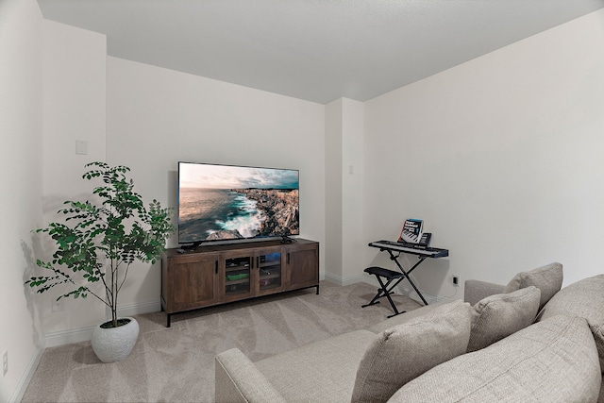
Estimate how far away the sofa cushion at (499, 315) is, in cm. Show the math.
Edges: (470, 332), (541, 296)
Actual size ≈ 28.0 cm
Size in the image = √((541 - 470)² + (332 - 296)²) = 80 px
Focal length ≈ 310 px
Distance from the camera = focal length · actual size / size in the image = 310 · 28.0 / 80 = 108.5 cm
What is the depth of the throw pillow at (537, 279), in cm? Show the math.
Edges: (506, 285), (562, 285)
Actual size ≈ 27.9 cm
Size in the image = 562 - 506 = 56 px
Distance from the camera = focal length · actual size / size in the image = 310 · 27.9 / 56 = 154.4 cm
